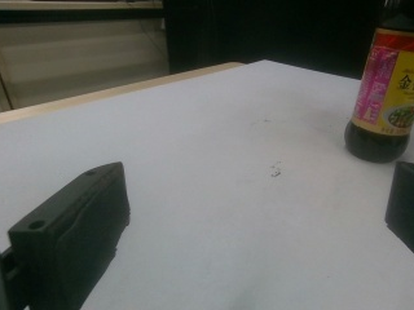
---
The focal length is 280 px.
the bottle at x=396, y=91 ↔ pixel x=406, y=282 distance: 17.4 centimeters.
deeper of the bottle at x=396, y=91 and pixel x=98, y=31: Pixel x=98, y=31.
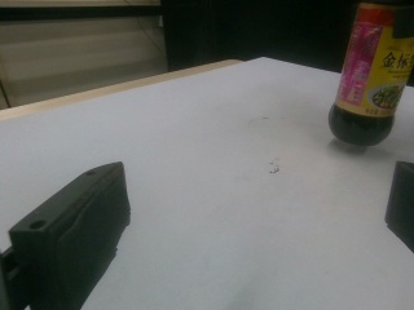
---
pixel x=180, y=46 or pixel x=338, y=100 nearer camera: Pixel x=338, y=100.
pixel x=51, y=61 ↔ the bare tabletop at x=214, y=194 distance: 150.7 centimeters.
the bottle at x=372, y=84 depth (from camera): 25.0 centimeters.
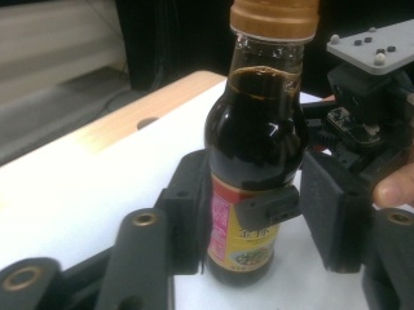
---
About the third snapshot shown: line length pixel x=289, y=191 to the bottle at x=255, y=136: 4.1 centimeters.
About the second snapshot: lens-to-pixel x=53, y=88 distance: 150.2 centimeters.
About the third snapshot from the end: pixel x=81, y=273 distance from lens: 6.9 centimeters.
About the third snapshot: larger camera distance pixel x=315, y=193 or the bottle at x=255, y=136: The bottle at x=255, y=136.
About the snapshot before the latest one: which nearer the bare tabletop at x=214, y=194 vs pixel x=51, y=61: The bare tabletop at x=214, y=194.
